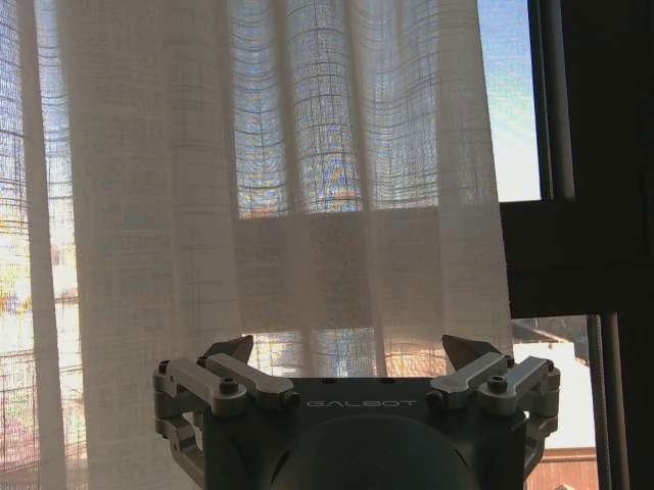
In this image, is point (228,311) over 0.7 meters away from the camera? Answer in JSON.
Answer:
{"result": true}
